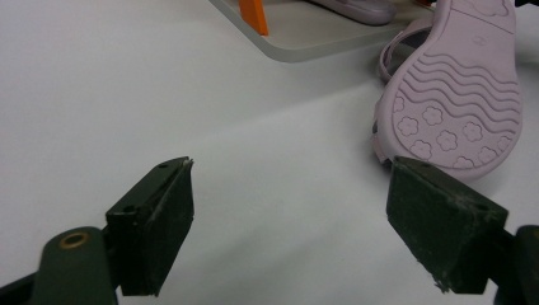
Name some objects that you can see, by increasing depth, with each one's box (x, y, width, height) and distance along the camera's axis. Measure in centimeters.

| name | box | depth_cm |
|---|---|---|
| pink sandal | [372, 0, 150, 180] | 14.5 |
| gray tray | [210, 0, 222, 62] | 26.4 |

